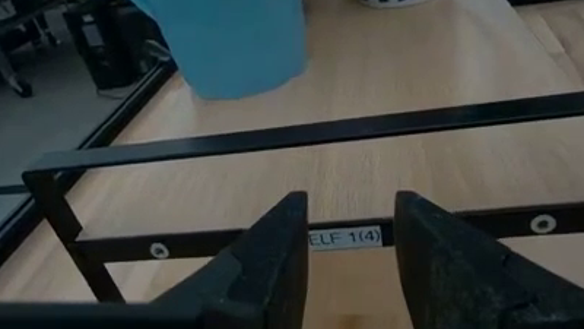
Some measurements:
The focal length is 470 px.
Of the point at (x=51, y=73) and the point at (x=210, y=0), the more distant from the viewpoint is the point at (x=51, y=73).
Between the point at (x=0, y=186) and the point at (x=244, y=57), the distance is 279.9 centimeters.
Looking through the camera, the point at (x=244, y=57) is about 23.9 centimeters away.
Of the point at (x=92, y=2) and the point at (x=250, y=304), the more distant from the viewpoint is the point at (x=92, y=2).
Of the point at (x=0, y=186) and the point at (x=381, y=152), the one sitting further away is the point at (x=0, y=186).
